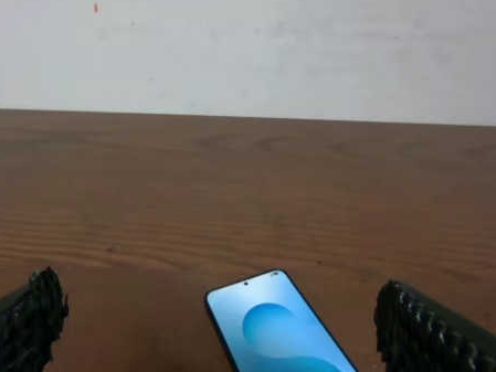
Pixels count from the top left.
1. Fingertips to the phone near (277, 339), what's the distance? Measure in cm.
18.6 centimetres.
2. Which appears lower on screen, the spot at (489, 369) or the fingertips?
The spot at (489, 369).
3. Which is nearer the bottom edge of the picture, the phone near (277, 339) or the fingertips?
The phone near (277, 339).
